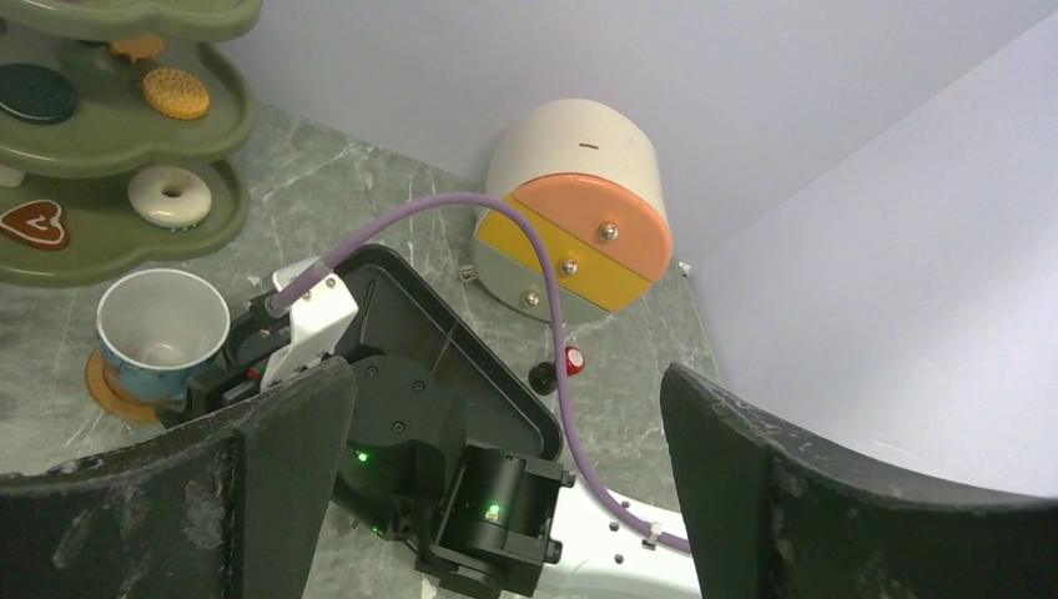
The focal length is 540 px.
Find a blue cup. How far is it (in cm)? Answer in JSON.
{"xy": [164, 317], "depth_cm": 44.2}
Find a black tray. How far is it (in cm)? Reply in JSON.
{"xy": [406, 323], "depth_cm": 64.1}
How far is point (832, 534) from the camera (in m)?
0.07
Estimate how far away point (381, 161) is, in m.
0.76
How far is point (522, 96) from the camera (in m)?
0.73
